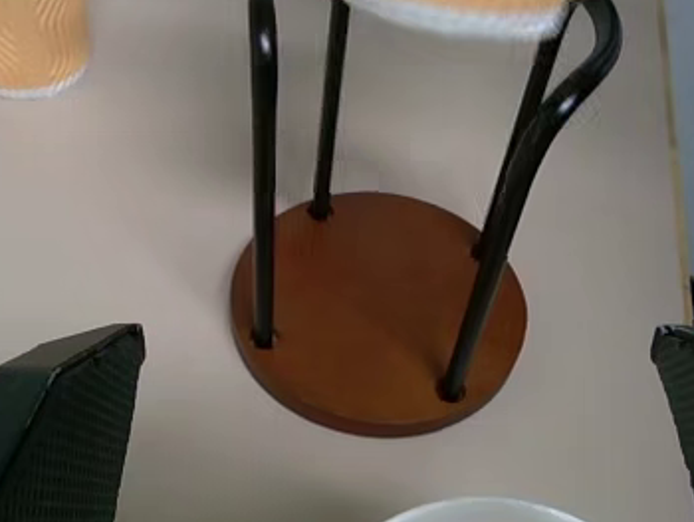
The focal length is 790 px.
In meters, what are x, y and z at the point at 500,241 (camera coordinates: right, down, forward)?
(0.039, -0.005, 0.201)

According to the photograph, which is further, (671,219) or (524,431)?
(671,219)

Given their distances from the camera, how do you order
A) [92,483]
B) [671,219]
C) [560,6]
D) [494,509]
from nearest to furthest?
[92,483]
[494,509]
[560,6]
[671,219]

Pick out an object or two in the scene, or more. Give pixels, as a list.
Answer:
- wire cup holder (379, 268)

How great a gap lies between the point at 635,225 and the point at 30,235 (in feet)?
0.786

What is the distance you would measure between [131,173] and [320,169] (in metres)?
0.087

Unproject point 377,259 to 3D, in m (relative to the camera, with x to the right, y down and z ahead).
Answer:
(0.011, 0.000, 0.289)

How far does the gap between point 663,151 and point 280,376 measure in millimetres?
209

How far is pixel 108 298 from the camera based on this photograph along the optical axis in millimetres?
277

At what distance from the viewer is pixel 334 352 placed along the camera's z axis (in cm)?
25.9

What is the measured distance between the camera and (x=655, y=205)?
330 mm

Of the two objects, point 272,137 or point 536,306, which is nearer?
point 272,137

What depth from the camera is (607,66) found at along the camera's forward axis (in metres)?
0.190

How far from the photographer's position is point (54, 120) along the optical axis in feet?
1.107

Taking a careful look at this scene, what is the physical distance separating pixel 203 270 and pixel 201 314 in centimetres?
2.0

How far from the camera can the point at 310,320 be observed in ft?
0.877

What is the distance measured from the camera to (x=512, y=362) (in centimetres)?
26.3

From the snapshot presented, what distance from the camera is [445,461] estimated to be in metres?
0.248
